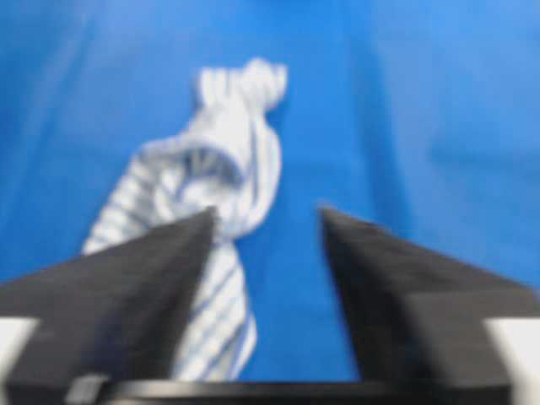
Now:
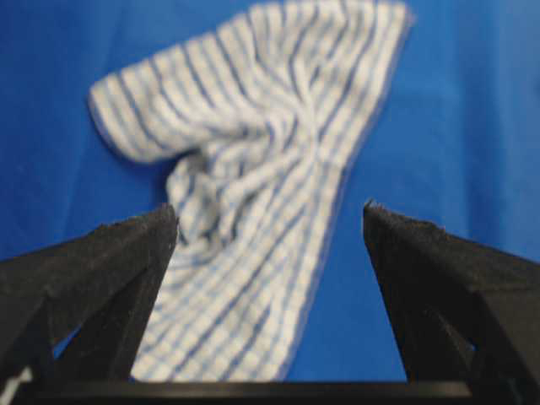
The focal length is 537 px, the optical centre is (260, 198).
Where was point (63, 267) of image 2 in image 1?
on the gripper
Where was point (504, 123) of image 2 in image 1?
[410, 172]
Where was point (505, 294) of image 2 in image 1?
on the gripper
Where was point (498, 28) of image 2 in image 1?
[396, 106]
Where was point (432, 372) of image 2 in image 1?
on the gripper
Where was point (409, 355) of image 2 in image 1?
on the gripper
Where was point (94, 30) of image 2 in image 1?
[37, 112]
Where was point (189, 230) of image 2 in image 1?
hidden
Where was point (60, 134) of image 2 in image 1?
out of view
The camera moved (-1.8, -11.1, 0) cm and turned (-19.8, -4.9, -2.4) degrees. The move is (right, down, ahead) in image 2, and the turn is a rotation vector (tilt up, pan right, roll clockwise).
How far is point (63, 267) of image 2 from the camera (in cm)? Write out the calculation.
Same point in image 1: it moves with the camera, so can't triangulate
Depth ≈ 10.7 cm
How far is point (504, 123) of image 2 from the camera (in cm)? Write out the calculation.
Same point in image 1: (410, 172)
Lens distortion: small
Without the rotation = (410, 172) rotated by (19.8, 4.9, 2.4) degrees = (481, -21)
Parallax in y = -21 - 123 = -144 px
Pixels from centre = -21 - 198 = -219 px
Depth = (focal length × move down - pixels from centre × move ahead) / parallax = (537 × (-11.1) - (-219) × 0) / (-144) = (-5960.7 - 0) / (-144) = -5960.7 / (-144) = 41.4 cm
